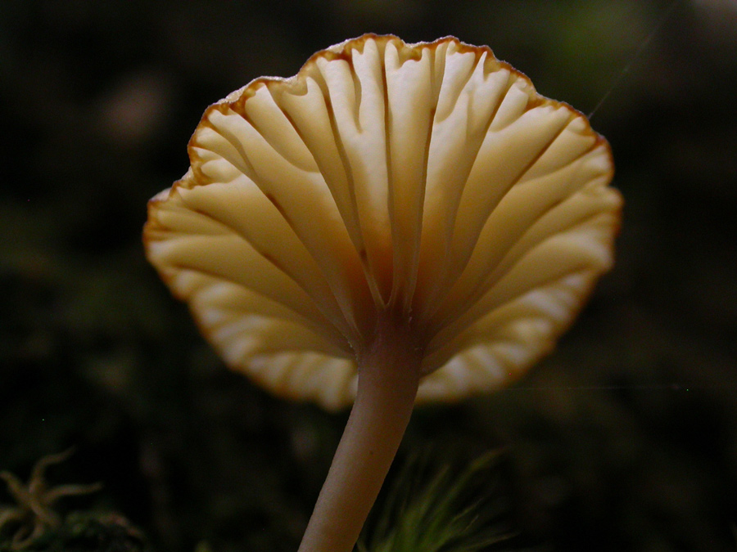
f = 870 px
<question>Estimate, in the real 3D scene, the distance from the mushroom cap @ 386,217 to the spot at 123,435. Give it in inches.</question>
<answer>0.8 in.</answer>
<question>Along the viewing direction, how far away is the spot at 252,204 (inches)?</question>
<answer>1.4 in.</answer>
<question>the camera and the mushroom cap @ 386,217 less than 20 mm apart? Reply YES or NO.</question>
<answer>NO.</answer>
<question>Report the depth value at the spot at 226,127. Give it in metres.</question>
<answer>0.032 m.</answer>
